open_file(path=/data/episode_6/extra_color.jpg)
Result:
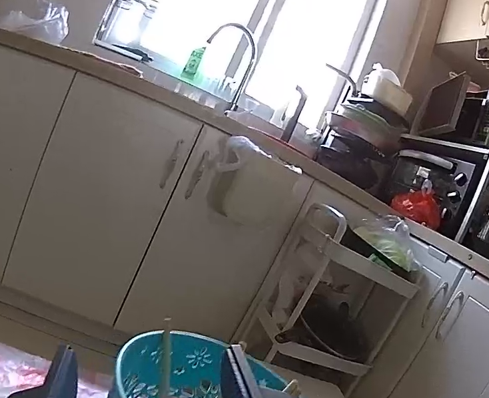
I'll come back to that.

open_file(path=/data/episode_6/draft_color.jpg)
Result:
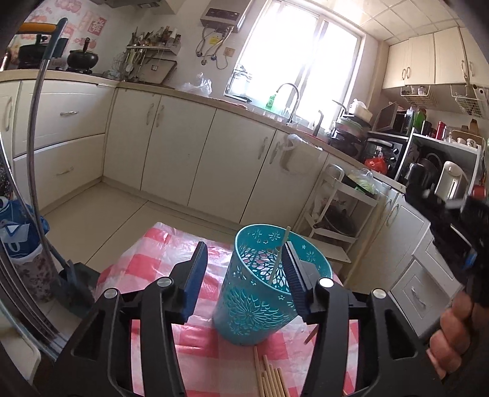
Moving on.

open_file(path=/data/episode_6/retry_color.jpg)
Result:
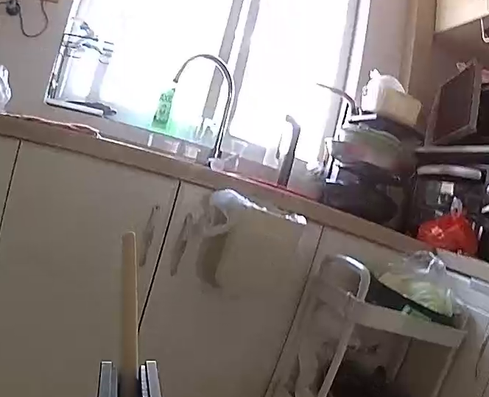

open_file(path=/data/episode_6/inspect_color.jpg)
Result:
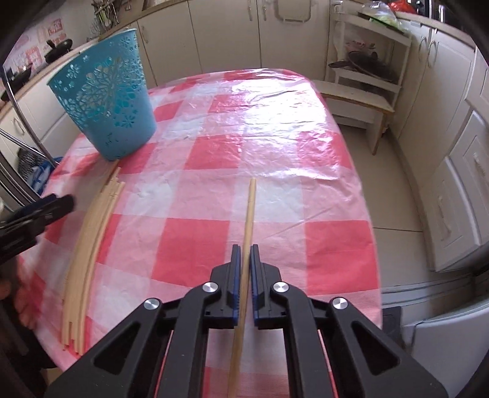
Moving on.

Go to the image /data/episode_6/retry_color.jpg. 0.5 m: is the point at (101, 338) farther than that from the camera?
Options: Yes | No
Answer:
Yes
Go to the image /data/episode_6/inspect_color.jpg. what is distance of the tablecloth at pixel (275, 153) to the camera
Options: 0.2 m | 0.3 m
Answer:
0.2 m
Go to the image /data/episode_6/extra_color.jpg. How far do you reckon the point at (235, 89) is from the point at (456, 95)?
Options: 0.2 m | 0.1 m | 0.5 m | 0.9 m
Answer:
0.9 m
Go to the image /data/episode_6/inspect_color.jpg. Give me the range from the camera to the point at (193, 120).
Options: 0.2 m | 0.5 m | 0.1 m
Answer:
0.2 m
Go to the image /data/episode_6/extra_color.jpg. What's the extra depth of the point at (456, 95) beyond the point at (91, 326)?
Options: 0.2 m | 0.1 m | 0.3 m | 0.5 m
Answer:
0.3 m
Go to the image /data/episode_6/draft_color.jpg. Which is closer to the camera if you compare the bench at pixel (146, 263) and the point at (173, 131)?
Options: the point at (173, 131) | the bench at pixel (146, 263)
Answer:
the bench at pixel (146, 263)
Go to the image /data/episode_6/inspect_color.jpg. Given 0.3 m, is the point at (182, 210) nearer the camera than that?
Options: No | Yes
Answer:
Yes
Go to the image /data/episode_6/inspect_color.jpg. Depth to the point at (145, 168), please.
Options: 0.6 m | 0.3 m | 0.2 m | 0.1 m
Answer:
0.2 m
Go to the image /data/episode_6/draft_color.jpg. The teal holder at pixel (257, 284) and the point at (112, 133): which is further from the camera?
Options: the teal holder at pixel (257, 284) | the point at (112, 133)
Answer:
the point at (112, 133)
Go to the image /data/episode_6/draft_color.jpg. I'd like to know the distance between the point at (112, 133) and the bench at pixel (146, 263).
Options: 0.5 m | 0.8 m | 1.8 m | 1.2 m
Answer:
1.2 m
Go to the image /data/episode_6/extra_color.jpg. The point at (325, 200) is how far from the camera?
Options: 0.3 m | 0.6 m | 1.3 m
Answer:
1.3 m
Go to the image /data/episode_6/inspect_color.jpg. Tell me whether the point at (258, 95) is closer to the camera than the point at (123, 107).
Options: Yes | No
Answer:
No
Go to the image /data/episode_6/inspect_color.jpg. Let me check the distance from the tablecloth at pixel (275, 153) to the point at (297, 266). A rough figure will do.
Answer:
0.1 m
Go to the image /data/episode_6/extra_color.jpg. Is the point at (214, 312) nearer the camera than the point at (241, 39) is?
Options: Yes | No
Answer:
Yes
